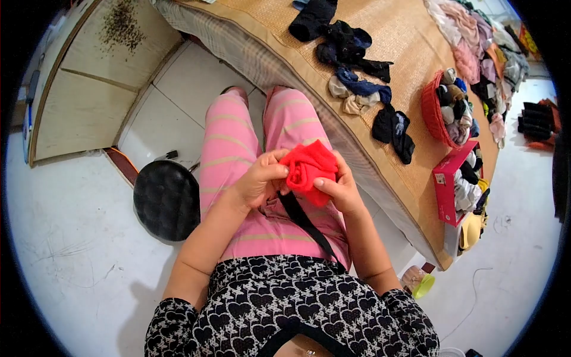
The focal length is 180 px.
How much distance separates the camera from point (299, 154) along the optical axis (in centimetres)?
27.7

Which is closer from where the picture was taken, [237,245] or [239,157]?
[237,245]

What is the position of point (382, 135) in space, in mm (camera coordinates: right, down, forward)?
(272, -116, 459)

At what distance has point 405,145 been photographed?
1.512 ft

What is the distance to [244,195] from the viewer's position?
29.7 cm

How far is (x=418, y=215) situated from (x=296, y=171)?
54.6cm

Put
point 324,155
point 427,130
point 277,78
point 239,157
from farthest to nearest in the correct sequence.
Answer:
point 427,130 → point 277,78 → point 239,157 → point 324,155

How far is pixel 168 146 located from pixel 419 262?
80.96 inches

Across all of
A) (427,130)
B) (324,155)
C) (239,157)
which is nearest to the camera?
(324,155)

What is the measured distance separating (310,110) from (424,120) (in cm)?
43.5

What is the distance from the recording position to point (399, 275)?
46.05 inches

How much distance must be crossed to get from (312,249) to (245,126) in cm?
30.4

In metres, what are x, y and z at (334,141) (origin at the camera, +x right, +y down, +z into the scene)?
(0.144, -0.104, 0.531)

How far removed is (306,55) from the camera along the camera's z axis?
398 mm

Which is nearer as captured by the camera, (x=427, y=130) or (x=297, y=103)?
(x=297, y=103)

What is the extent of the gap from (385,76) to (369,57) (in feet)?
0.26

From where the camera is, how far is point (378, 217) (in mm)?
1066

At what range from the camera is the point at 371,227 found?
0.33m

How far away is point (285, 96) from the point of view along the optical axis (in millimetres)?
407

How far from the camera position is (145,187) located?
537 millimetres

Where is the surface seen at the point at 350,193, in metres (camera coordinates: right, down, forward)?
(0.110, 0.030, 0.301)

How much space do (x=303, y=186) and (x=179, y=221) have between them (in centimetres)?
53.2

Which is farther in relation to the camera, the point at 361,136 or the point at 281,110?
the point at 361,136
